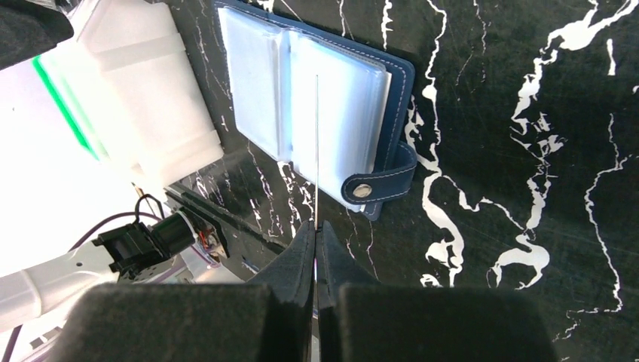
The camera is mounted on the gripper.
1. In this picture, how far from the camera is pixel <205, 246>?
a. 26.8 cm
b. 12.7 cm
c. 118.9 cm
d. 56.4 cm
d. 56.4 cm
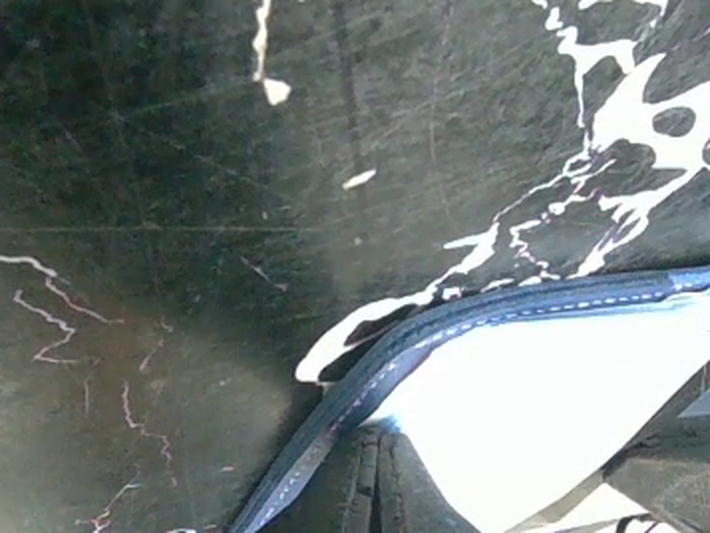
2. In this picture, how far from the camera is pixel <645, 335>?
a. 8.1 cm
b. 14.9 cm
b. 14.9 cm
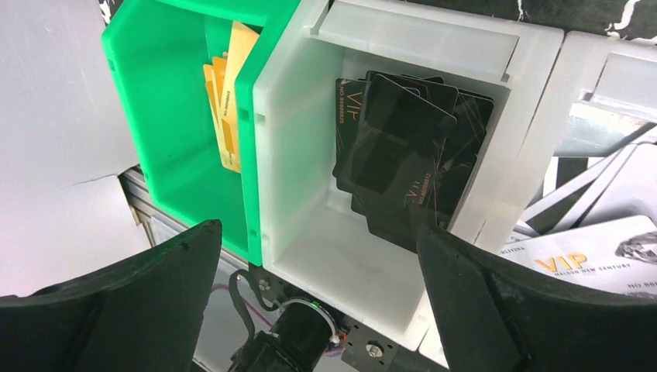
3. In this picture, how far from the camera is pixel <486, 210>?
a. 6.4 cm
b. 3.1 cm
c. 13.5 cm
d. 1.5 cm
c. 13.5 cm
